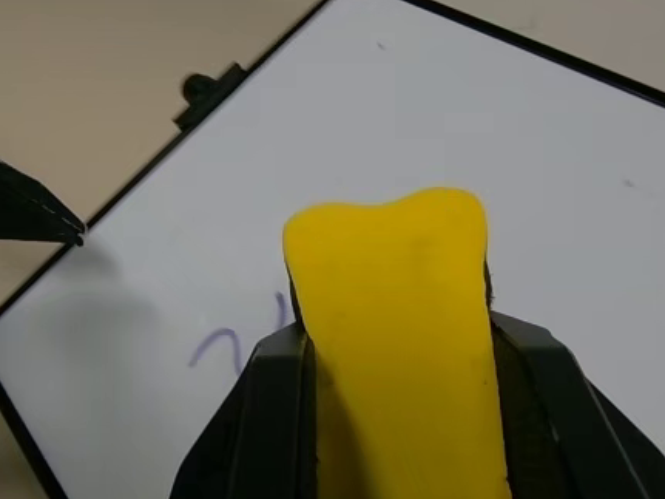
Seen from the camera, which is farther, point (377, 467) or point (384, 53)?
point (384, 53)

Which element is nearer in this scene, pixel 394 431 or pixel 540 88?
pixel 394 431

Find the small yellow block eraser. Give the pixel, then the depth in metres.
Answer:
(406, 425), 0.085 metres

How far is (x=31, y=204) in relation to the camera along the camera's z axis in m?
0.167

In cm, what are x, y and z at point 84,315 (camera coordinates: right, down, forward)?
(-8.1, 2.2, 19.8)

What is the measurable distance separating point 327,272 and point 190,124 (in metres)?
0.143

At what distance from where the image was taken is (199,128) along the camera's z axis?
225 mm

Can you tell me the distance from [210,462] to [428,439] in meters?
0.031

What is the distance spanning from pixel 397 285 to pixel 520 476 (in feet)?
0.113

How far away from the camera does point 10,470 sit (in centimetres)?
17.7

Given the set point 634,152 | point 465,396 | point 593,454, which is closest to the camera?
point 593,454

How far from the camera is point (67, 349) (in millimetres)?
193

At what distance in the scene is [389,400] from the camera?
87 millimetres

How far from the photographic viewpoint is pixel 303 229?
0.106m

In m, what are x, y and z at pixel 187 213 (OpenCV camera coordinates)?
(-0.049, -0.012, 0.206)

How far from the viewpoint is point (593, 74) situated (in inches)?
7.41

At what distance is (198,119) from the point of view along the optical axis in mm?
224

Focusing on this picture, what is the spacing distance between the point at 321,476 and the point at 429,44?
170 mm
